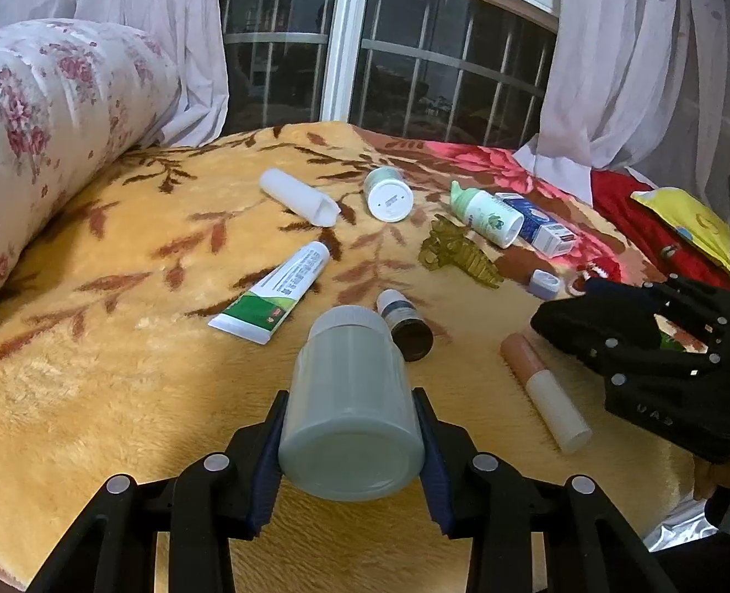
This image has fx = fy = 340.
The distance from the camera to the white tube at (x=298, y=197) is thirty centimetres.
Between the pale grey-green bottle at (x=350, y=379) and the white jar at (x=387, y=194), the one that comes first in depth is the pale grey-green bottle.
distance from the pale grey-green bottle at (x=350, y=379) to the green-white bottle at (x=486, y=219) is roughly thirty-one centimetres
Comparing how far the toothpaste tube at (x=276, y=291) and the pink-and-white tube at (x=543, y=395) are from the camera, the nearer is the pink-and-white tube.
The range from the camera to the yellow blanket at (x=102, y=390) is twelve centimetres.
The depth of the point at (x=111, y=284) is twenty centimetres.
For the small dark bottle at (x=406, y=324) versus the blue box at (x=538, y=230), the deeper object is the blue box.
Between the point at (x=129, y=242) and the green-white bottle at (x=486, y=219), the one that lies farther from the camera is the green-white bottle at (x=486, y=219).
